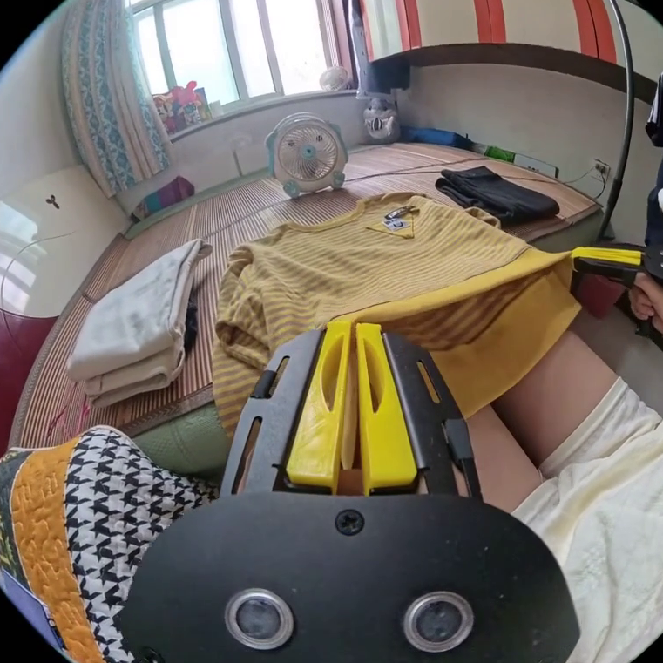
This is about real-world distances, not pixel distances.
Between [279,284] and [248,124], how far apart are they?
2047mm

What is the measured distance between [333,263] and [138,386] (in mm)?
541

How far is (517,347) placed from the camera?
0.967 ft

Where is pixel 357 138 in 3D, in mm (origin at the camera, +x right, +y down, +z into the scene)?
(208, -1843, 1921)

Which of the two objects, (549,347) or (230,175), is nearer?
(549,347)

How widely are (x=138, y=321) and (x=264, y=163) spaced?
6.654ft

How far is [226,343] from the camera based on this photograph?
0.498 metres

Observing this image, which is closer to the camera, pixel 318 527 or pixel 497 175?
pixel 318 527

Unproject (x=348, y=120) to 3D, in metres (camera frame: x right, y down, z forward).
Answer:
(0.106, -1.981, 1.806)

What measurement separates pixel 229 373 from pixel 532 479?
53.3cm

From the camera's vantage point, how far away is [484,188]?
0.744 m

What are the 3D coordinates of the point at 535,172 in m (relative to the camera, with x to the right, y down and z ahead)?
(1.241, -1.008, 0.991)

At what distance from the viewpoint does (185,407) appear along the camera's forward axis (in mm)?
432

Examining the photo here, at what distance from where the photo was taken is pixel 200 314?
60.6 centimetres

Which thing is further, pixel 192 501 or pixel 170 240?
pixel 170 240

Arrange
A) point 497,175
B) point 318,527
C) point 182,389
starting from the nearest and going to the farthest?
point 318,527, point 182,389, point 497,175

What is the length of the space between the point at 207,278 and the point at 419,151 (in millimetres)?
1751

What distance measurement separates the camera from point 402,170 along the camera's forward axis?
1.145 m

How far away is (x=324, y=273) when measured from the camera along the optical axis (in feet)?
1.883

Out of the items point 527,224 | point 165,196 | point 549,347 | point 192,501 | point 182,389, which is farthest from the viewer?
point 165,196

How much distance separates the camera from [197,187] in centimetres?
175.5

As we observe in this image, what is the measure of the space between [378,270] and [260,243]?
0.376 m

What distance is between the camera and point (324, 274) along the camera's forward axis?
1.871ft
